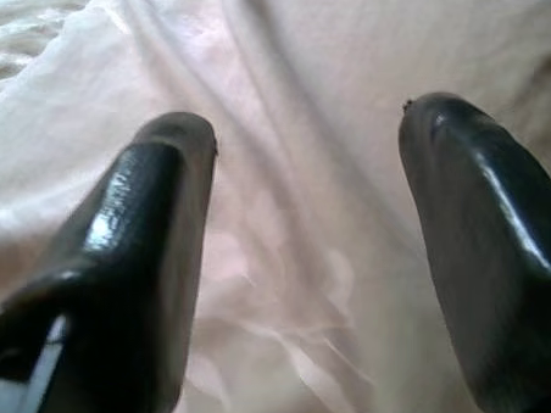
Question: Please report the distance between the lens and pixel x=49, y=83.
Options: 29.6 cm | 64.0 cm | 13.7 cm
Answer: 29.6 cm

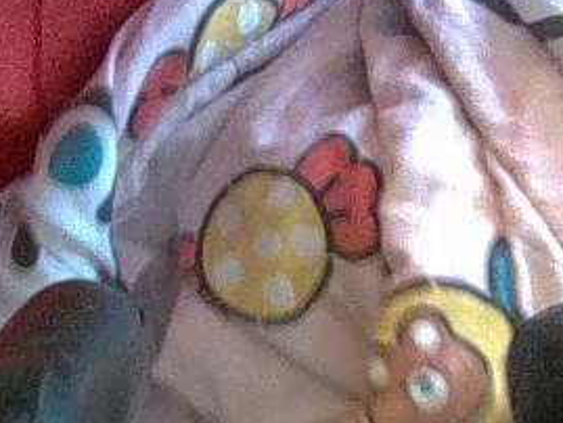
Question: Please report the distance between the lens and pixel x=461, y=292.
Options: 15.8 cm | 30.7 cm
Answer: 30.7 cm

